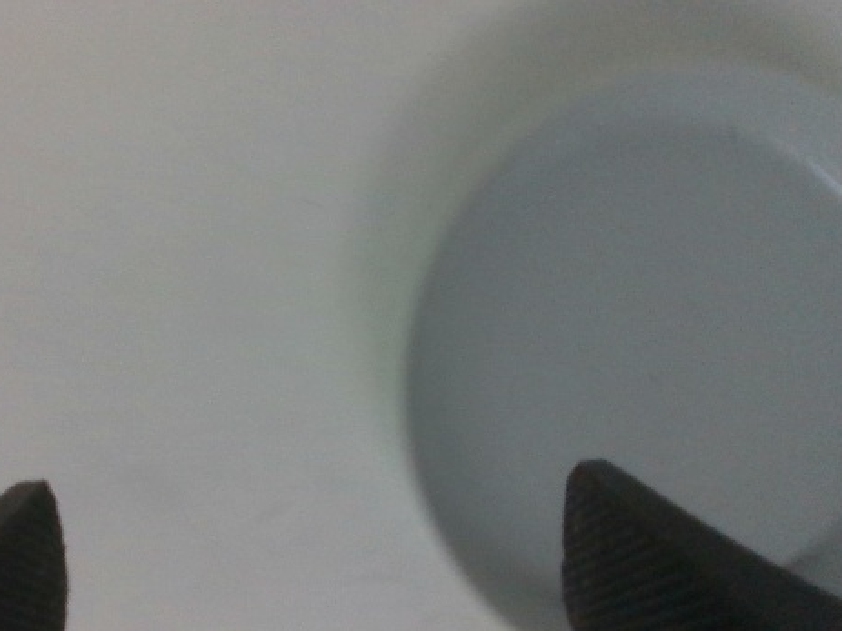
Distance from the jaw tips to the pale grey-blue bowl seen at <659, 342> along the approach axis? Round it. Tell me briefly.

13 cm or so.

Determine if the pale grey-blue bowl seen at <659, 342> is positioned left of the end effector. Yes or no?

No.

